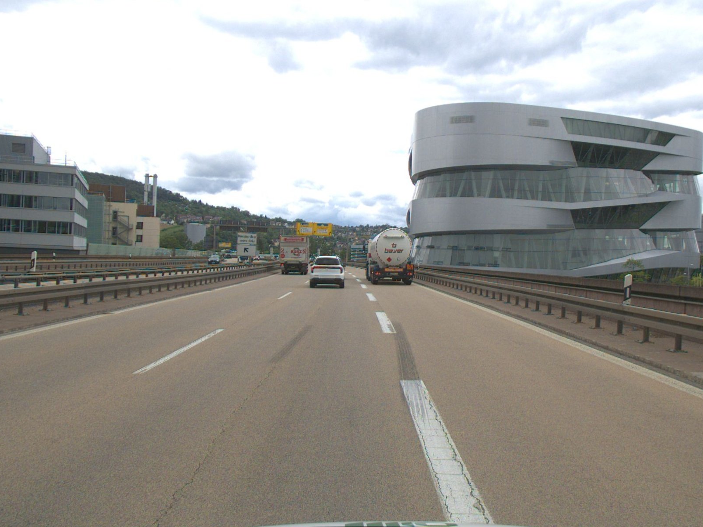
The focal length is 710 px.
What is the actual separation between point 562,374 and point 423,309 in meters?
12.8

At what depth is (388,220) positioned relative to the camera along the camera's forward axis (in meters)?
43.3

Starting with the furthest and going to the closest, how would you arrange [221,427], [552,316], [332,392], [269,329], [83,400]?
[552,316]
[269,329]
[332,392]
[83,400]
[221,427]

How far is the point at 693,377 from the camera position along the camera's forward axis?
9.64 metres

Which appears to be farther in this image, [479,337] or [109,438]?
[479,337]

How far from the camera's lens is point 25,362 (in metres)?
10.4

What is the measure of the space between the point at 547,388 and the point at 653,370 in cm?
260

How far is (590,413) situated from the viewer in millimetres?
7270

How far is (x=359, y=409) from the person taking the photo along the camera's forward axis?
7.39 meters

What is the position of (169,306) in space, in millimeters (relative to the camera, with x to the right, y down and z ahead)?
(-5713, 1281, 22366)

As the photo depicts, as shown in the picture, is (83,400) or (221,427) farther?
(83,400)

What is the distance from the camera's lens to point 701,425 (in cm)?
681

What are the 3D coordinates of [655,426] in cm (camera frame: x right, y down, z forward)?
(292, 149, 677)

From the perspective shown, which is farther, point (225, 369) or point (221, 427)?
point (225, 369)

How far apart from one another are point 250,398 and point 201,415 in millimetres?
955

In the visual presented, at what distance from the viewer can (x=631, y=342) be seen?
43.0 feet

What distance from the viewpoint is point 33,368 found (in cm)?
982

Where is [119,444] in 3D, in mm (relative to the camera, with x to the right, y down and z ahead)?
(-1933, 1440, 5958)

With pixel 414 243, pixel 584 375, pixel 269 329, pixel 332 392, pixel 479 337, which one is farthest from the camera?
pixel 414 243

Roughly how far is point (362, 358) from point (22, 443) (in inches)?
241

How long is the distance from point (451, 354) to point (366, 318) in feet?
23.7

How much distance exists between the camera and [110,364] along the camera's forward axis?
10.3 m

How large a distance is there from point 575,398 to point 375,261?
42.4m
